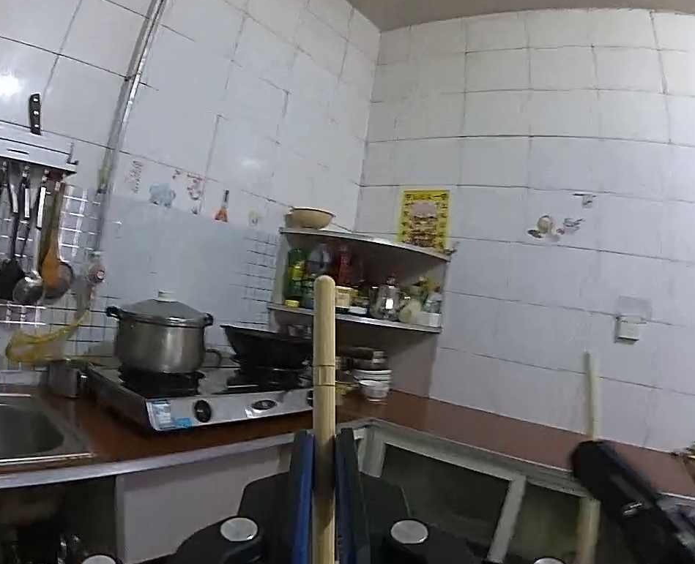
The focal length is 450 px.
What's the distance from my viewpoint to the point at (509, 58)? 1.928 meters.
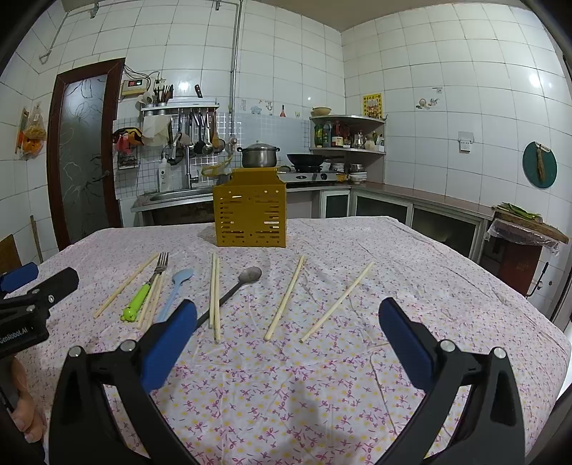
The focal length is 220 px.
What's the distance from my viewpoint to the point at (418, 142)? 1.575 meters.
